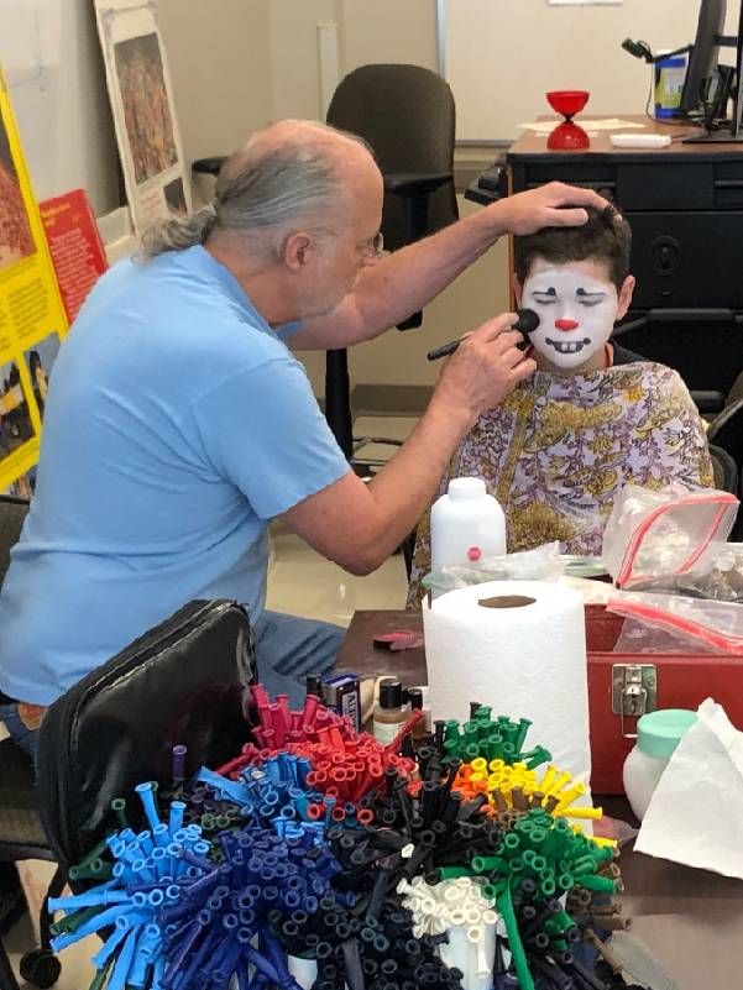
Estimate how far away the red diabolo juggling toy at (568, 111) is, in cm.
319.1
